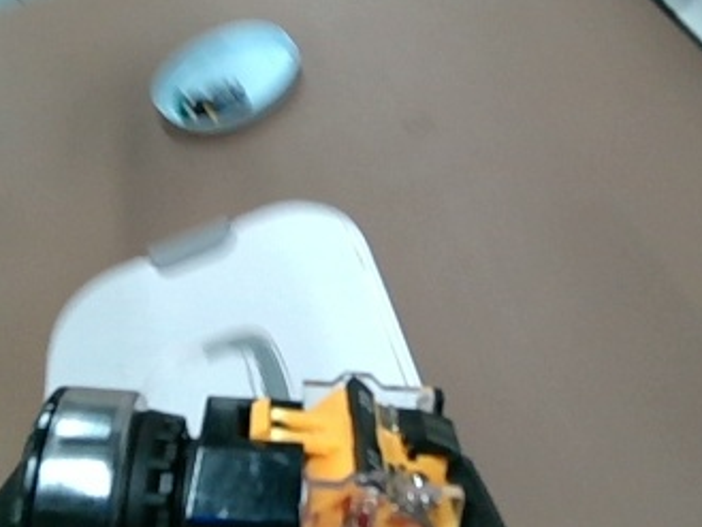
(1) Please tell me the depth of the surface at [116, 432] as seen from the camera. Tell me briefly.
Solution: Around 131 millimeters.
(2) How far back from the lens is the blue plate located at [225, 80]? Answer in a sentence.
Solution: Its depth is about 1000 millimeters.
(3) From this vantage point, how far off is the surface at [472, 73]? Tell me briefly.
Solution: Looks like 901 millimeters.
(4) Looking at this photo, is the surface at [114, 112] or the surface at [617, 517] farther from where the picture was taken? Tell me briefly.
Solution: The surface at [114, 112].
